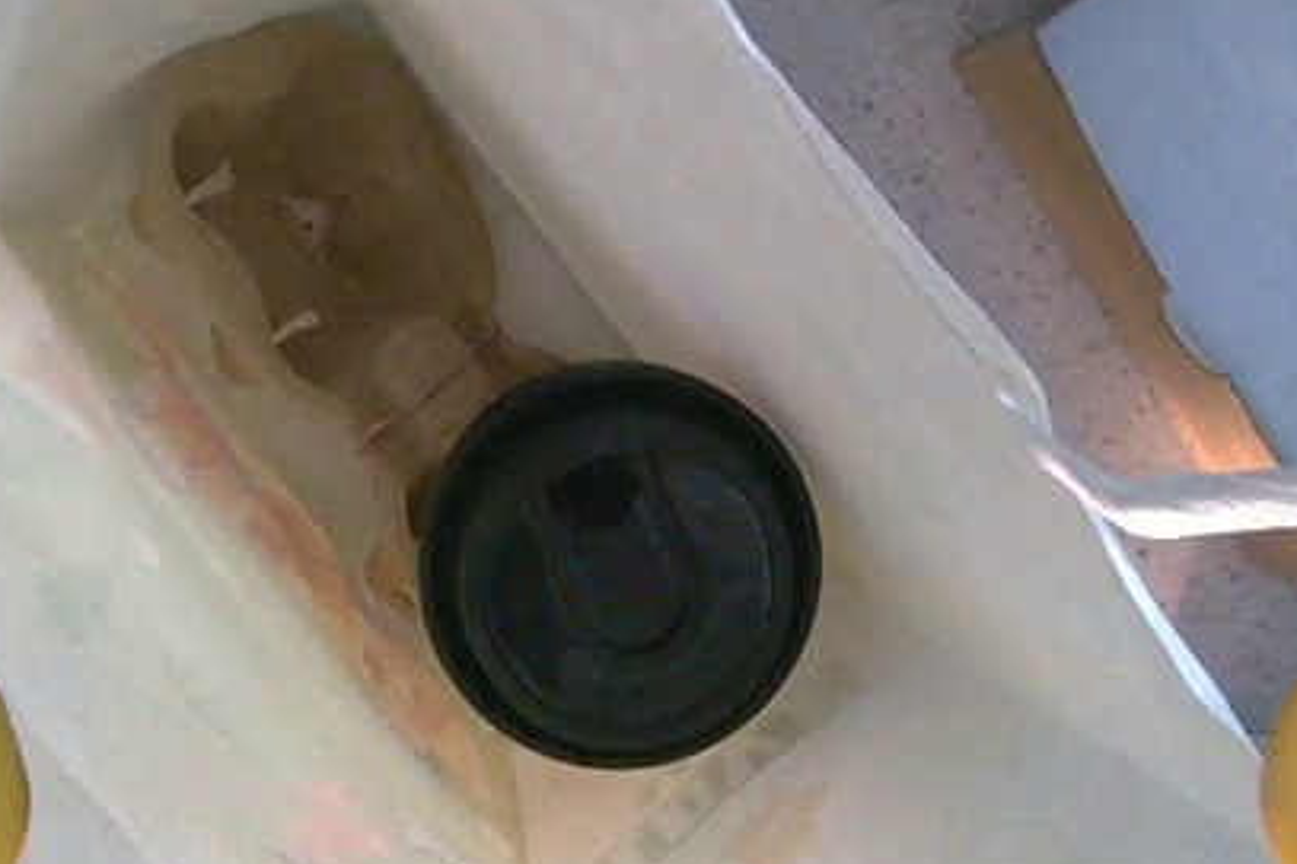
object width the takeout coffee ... 8.5 centimeters
